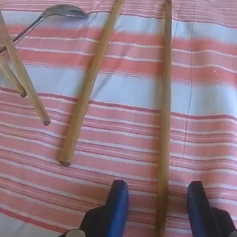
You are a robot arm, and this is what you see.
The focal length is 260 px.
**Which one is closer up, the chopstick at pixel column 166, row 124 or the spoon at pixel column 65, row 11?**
chopstick

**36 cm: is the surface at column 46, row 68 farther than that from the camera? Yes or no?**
no

